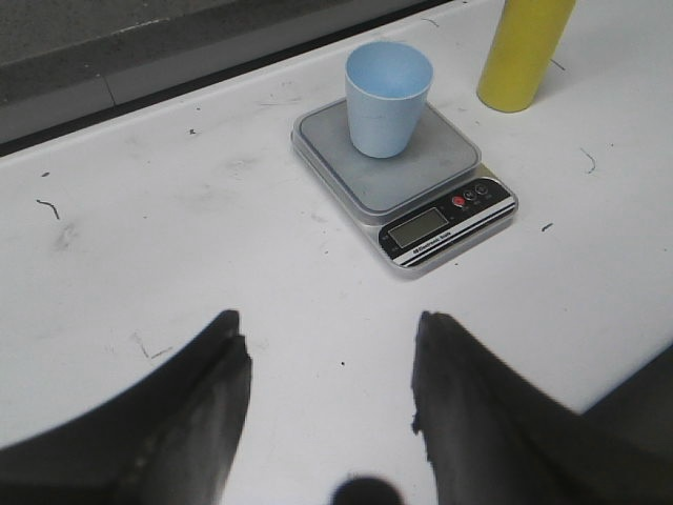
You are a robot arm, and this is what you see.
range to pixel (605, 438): 7.2 centimeters.
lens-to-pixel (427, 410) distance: 11.2 centimeters.
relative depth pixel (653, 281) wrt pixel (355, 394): 6.8 centimeters.
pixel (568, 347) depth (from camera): 42.1 centimeters.
